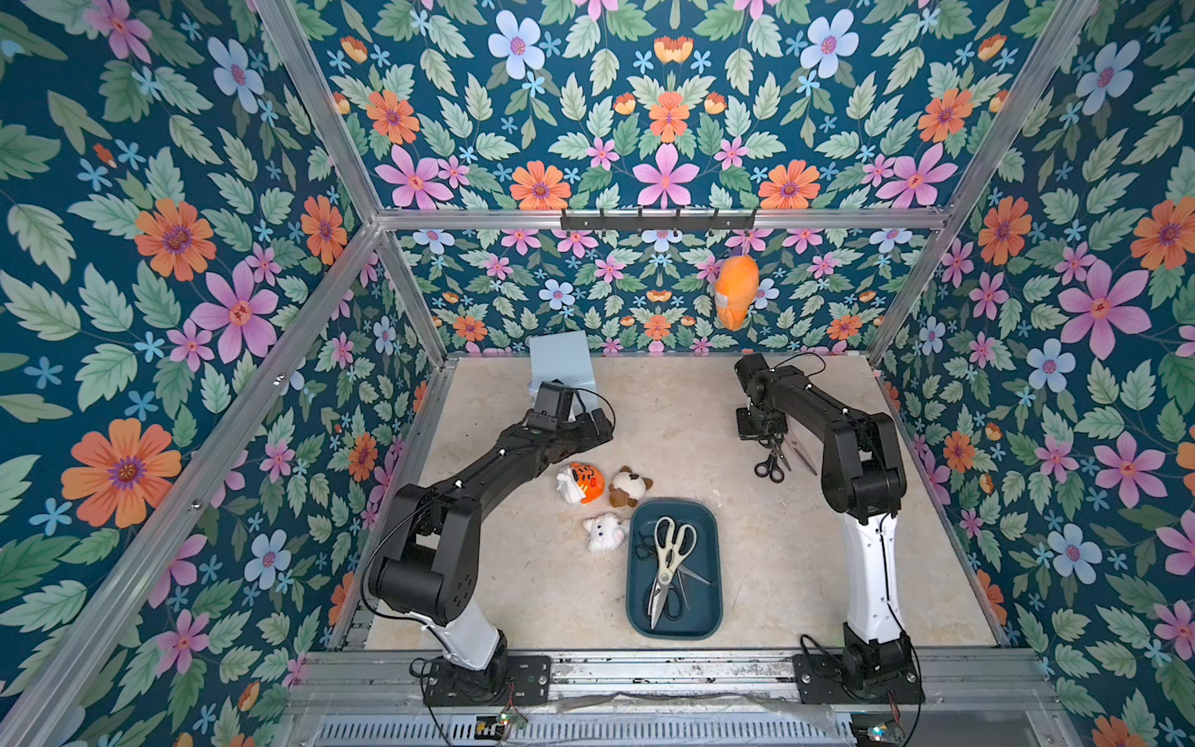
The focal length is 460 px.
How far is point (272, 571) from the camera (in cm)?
72.4
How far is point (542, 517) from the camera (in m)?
0.943
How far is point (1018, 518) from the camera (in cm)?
81.9
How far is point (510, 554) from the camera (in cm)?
89.5
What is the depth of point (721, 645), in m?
0.788
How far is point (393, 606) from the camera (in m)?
0.485
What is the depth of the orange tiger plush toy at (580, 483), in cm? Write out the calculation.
Edge pixels: (556, 483), (604, 483)
Real span ≈ 9.9 cm
Span in the image = 604 − 556 = 48 px
Depth = focal length × real span ÷ span in the image = 460 × 9.9 ÷ 48 = 94.9 cm
